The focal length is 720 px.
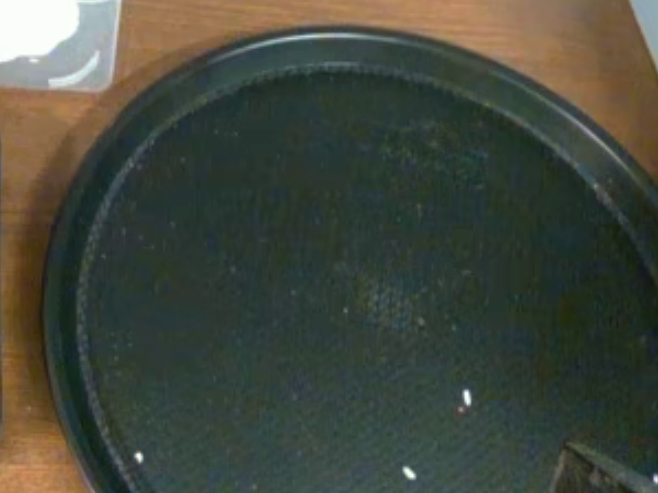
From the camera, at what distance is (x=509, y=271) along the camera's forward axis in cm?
42.4

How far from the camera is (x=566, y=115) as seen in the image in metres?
0.47

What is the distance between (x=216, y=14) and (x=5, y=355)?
0.857ft

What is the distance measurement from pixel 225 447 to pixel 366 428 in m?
0.07

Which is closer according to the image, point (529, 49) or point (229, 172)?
point (229, 172)

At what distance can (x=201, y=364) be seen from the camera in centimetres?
35.2

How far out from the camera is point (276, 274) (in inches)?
15.18

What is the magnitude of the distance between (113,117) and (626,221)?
0.31 m

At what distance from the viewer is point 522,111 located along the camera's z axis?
47.5 centimetres

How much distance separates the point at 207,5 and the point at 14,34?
15.0cm

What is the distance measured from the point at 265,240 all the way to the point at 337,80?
0.13 metres

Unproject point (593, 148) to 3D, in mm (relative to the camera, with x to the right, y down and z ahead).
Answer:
(158, -60, 466)

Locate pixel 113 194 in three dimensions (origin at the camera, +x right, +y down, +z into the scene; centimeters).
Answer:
(-11.9, -2.8, 38.0)

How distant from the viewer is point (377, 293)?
396 millimetres

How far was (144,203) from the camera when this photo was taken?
1.259ft

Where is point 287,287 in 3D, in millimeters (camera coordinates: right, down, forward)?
(-24, 22, 384)

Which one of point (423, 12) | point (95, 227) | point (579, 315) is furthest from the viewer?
point (423, 12)

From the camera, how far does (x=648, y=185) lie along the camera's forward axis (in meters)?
0.46

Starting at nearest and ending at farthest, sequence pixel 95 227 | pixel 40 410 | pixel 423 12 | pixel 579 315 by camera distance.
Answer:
pixel 40 410
pixel 95 227
pixel 579 315
pixel 423 12

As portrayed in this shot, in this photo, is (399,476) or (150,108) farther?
(150,108)

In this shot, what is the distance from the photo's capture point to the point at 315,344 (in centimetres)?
37.3

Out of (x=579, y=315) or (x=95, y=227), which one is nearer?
(x=95, y=227)

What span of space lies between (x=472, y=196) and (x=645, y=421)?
149mm
